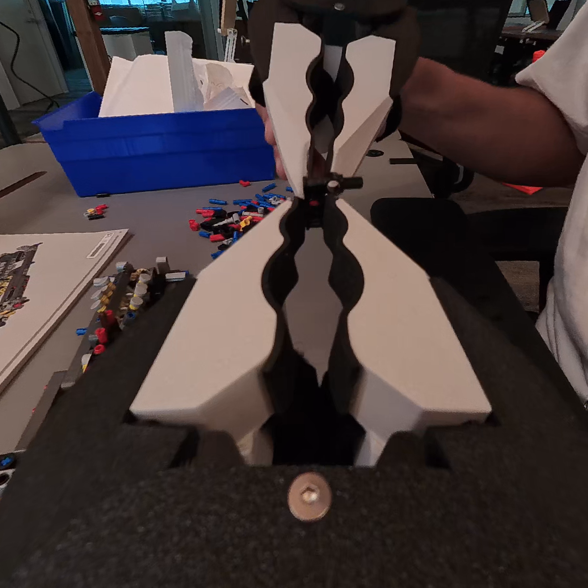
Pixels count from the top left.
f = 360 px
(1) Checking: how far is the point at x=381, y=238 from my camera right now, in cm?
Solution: 11.2
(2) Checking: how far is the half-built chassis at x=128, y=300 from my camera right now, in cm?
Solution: 28.2
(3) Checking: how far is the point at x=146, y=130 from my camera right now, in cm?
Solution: 43.2
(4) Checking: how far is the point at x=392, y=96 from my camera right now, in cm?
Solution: 15.8
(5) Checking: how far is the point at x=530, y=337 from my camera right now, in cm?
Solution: 23.0
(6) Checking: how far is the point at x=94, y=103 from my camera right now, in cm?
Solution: 56.0
